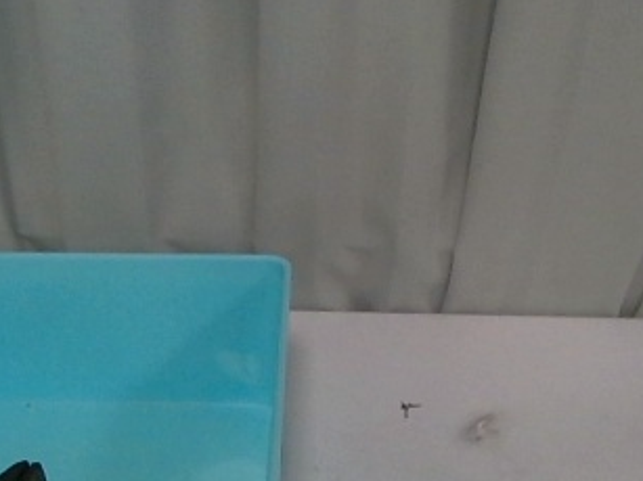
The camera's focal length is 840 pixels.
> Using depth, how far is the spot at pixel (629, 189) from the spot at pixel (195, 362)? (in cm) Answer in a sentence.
From the spot at pixel (629, 189) to the spot at pixel (195, 362) it is 29.7 centimeters.
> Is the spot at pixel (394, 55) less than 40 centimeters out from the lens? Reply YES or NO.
NO
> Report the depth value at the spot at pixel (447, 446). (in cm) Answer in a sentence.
The estimated depth of the spot at pixel (447, 446) from the camera is 48.8 centimeters.
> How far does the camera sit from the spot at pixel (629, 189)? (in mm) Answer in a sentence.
The z-distance from the camera to the spot at pixel (629, 189) is 546 millimeters.
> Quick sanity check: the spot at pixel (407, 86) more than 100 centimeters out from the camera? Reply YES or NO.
NO
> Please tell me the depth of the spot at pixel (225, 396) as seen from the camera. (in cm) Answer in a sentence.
The estimated depth of the spot at pixel (225, 396) from the camera is 50.7 centimeters.
